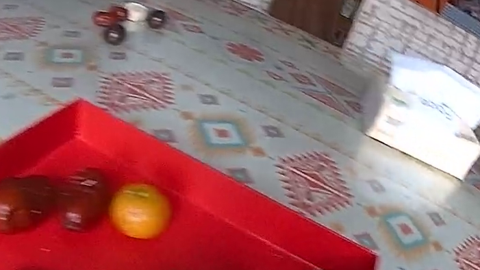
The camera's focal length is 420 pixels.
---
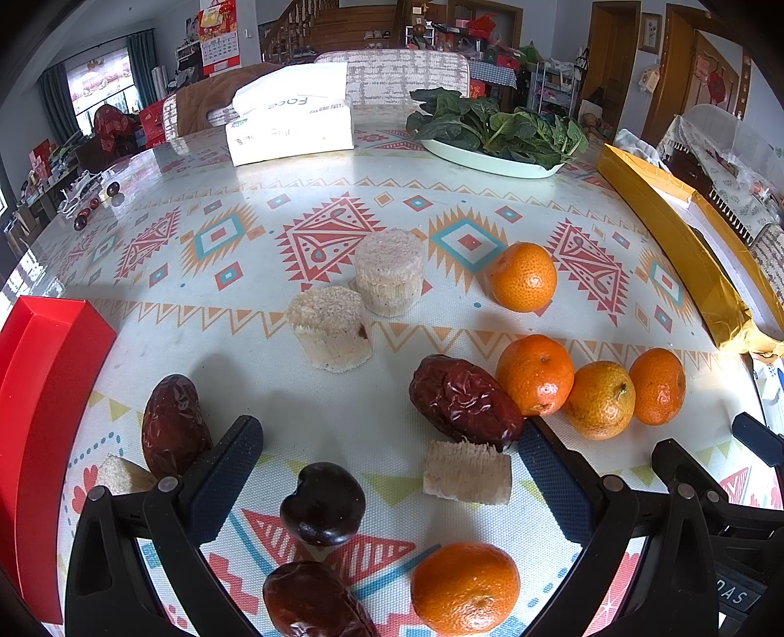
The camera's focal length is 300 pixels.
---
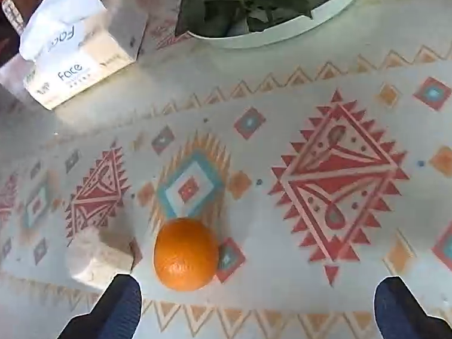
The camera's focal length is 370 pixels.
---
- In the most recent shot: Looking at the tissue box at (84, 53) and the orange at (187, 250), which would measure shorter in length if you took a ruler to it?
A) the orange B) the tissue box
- A
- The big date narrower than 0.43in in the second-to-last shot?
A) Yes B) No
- B
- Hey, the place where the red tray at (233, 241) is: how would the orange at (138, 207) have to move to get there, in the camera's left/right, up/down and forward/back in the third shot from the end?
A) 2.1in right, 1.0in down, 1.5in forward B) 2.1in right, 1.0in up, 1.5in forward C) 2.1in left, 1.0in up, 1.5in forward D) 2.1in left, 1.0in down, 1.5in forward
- A
